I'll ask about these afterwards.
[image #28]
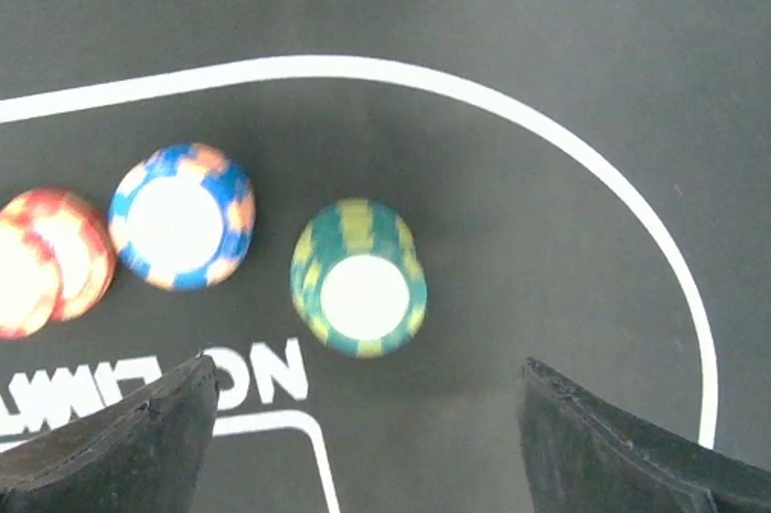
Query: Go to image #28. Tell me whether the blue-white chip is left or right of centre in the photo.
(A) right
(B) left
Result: B
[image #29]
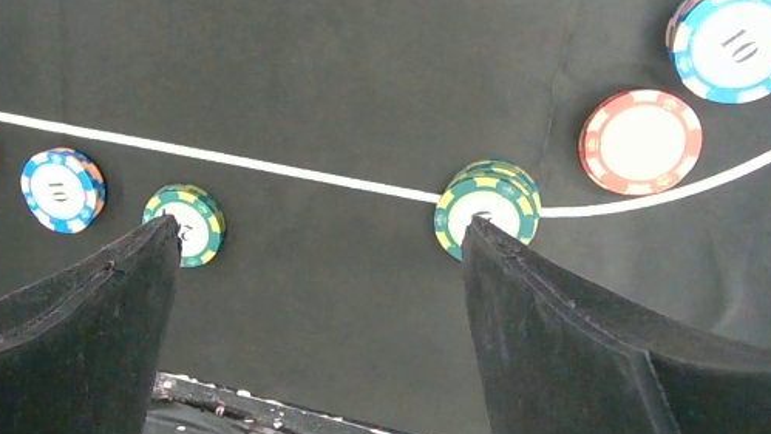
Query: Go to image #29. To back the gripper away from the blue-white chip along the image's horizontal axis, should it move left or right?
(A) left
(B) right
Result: A
